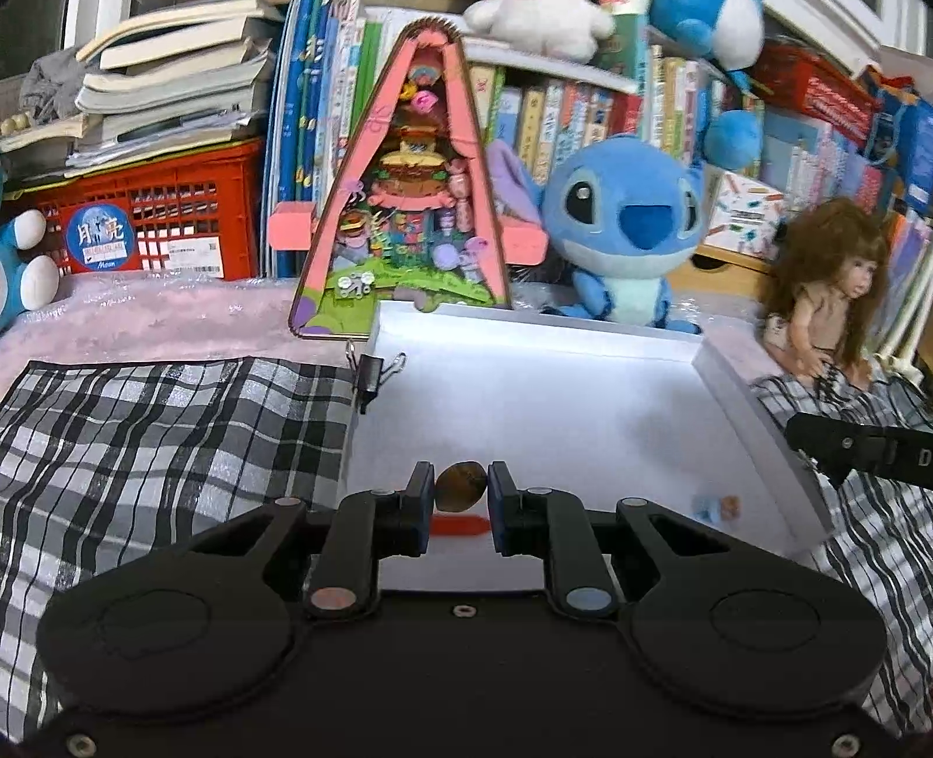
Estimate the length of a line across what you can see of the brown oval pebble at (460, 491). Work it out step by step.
Physical size ≈ 1.9 cm
Edge pixels: (460, 462), (460, 512)
Size in pixels = 512 - 462 = 50 px
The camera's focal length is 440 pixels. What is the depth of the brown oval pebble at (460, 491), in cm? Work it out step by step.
Depth = focal length × physical size / size in pixels = 440 × 1.9 / 50 = 16.7 cm
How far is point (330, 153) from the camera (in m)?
0.35
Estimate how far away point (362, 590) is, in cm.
6.0
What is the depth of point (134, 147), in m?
0.27
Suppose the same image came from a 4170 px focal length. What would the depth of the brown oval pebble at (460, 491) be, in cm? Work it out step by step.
Depth = focal length × physical size / size in pixels = 4170 × 1.9 / 50 = 158.5 cm
